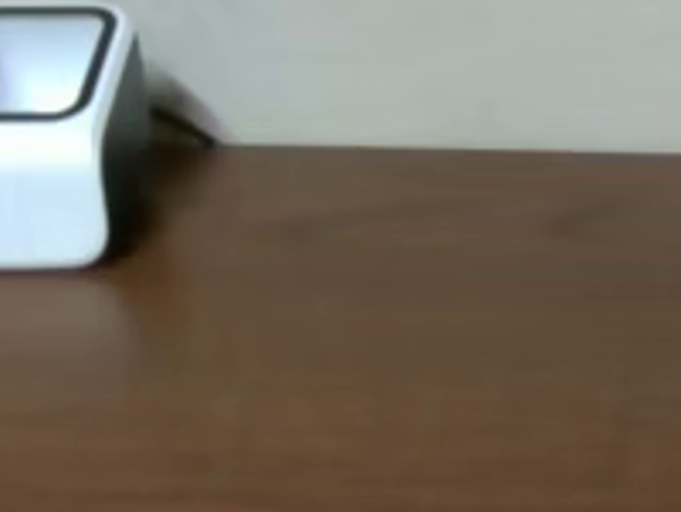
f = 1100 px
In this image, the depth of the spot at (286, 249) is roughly 20.9in.
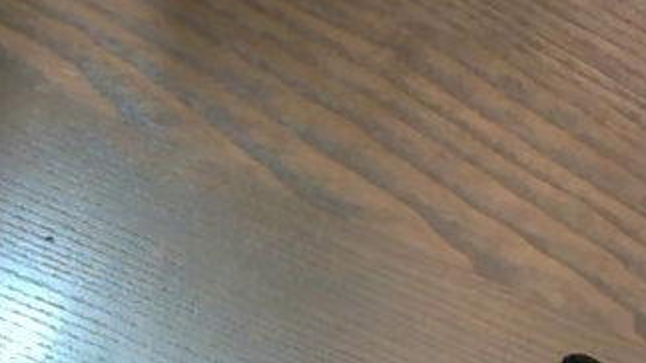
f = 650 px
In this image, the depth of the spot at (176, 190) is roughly 10.1in.
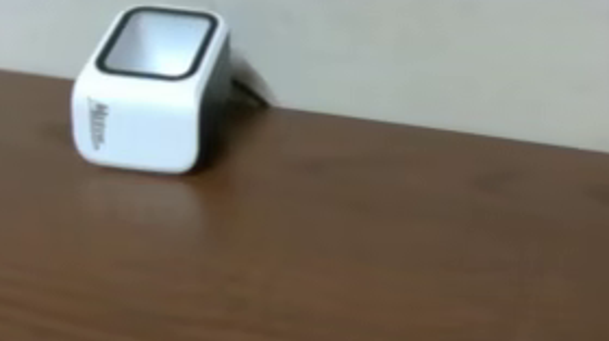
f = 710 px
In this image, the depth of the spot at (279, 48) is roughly 24.6in.
